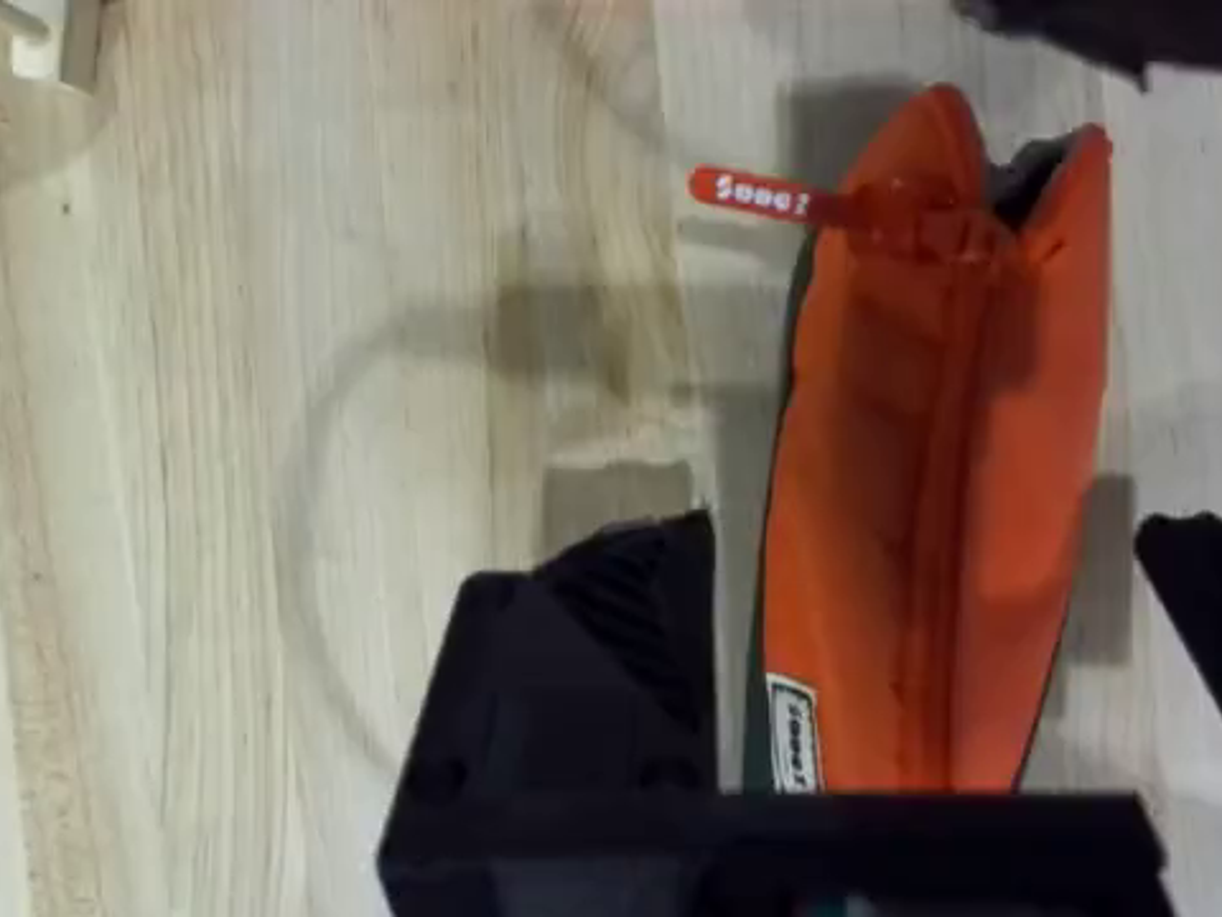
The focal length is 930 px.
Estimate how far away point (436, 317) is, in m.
0.294
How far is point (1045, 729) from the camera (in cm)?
29.2
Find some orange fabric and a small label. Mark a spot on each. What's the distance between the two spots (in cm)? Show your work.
Orange fabric: pixel (933, 472), depth ≈ 20.2 cm
Small label: pixel (795, 747), depth ≈ 22.6 cm
Difference across the image ≈ 7.3 cm
Depth difference = 22.6 - 20.2 = 2.4 cm
Total distance = √(difference across the image² + depth difference²) = √(7.3² + 2.4²) = 7.7 cm
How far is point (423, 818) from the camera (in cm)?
11.5
